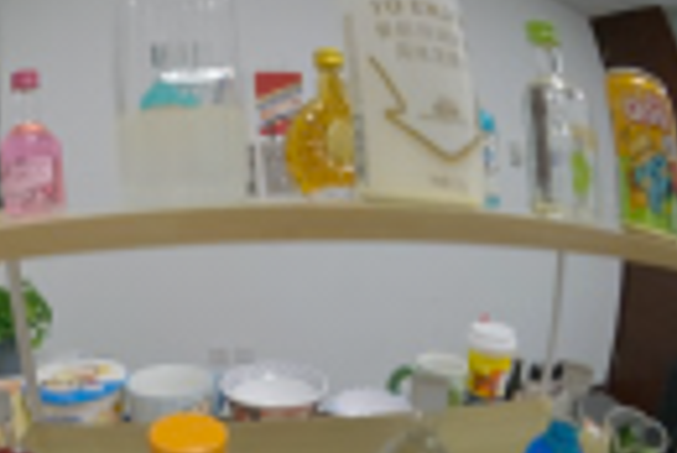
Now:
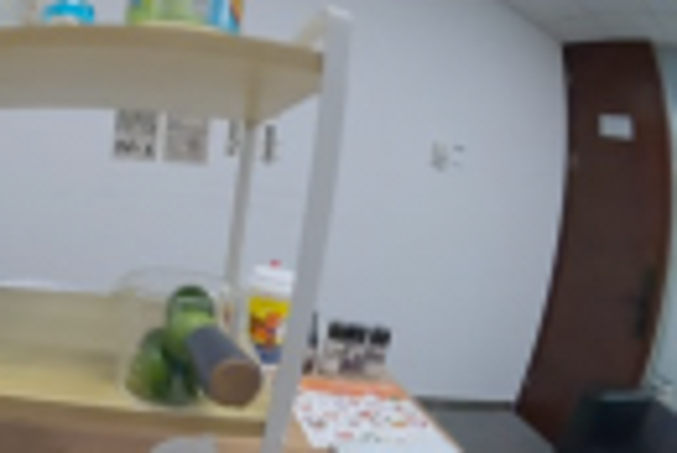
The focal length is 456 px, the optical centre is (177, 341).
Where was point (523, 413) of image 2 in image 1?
[615, 393]
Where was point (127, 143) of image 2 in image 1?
hidden
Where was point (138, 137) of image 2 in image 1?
hidden
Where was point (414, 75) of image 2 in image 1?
[479, 77]
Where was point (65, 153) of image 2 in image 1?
hidden
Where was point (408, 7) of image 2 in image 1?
[459, 8]
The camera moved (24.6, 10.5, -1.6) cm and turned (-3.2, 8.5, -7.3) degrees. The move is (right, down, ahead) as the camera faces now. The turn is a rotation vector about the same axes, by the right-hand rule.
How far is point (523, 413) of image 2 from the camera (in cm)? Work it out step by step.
Match in image 1: (615, 393)
Lens distortion: too large to triangulate
Estimated depth ≈ 230.7 cm
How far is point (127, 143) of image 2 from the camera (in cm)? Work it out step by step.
Match in image 1: hidden, so can't triangulate
Estimated depth ≈ 185.9 cm
